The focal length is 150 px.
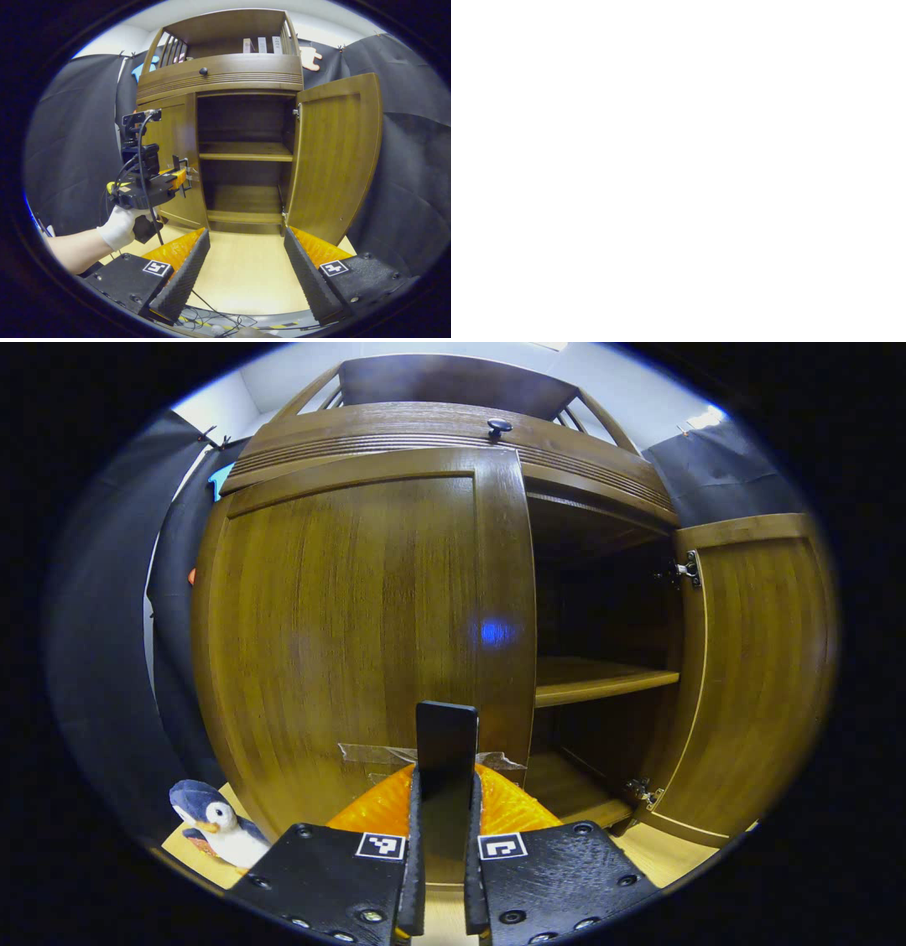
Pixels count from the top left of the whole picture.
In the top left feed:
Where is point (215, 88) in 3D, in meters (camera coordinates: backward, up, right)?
(-0.372, 0.259, -0.037)

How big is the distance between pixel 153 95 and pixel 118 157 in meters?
0.741

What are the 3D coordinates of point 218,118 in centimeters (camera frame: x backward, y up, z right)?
(-72.4, 28.8, -4.3)

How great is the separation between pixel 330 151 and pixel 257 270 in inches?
18.94

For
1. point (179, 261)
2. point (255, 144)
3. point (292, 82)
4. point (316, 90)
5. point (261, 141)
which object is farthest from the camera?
point (261, 141)

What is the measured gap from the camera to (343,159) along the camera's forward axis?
0.186 meters

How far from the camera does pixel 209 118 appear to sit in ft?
2.399

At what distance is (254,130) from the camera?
713mm

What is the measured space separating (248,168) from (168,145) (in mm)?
483

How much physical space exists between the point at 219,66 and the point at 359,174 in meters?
0.455

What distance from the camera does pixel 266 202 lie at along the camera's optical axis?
2.147 feet

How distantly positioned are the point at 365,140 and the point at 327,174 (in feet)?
0.399

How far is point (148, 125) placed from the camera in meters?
0.455

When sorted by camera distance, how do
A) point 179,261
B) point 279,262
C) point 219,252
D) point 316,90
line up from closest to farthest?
point 179,261 < point 316,90 < point 279,262 < point 219,252

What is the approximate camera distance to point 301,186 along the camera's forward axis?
1.204 ft

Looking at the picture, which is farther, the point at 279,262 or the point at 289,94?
the point at 279,262

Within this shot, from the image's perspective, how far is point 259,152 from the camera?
0.480m

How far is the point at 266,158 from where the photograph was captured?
42.6 centimetres

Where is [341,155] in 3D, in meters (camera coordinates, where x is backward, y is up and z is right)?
(-0.190, 0.028, 0.188)

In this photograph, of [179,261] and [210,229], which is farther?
[210,229]

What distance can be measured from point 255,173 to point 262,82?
0.567m

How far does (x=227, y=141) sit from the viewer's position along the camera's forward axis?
2.494ft

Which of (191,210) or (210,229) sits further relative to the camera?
(210,229)
